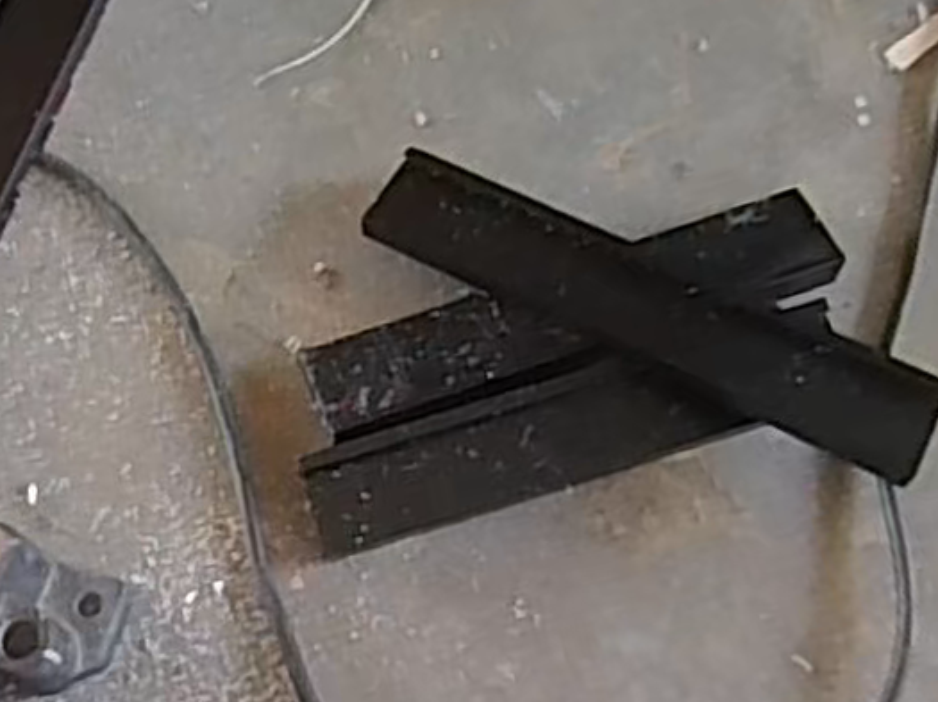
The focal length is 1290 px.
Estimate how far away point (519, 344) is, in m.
0.585
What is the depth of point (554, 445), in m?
0.570
